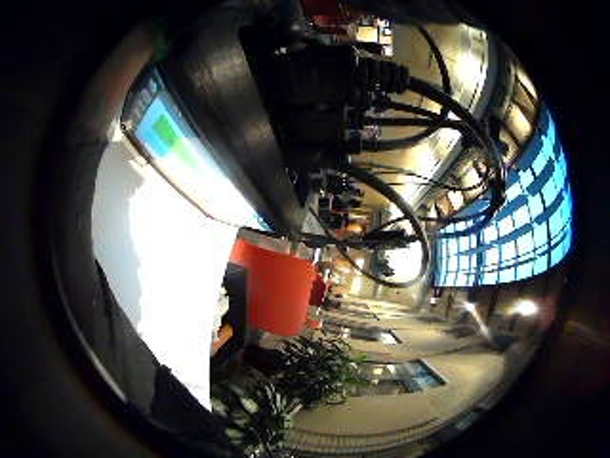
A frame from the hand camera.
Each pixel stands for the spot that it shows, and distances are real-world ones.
Distance (the spot at (x=254, y=302), the spot at (x=204, y=233)) ... 530 mm.
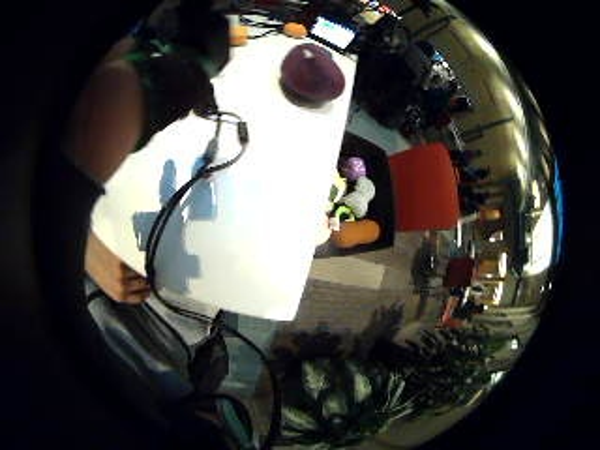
Distance (the spot at (x=400, y=216), the spot at (x=314, y=119)) ... 492 mm.
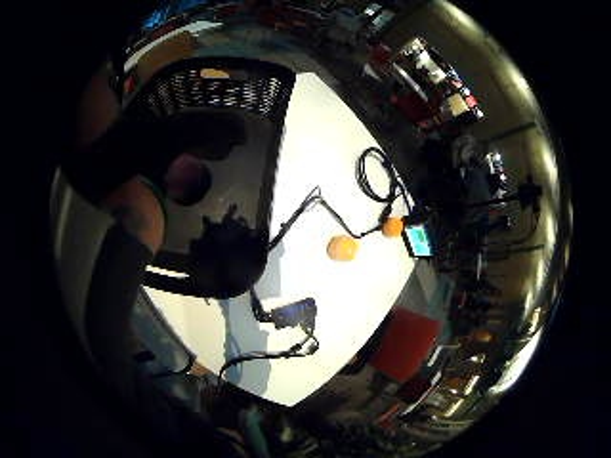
Distance (the spot at (x=382, y=275), the spot at (x=230, y=113)) ... 586 mm.
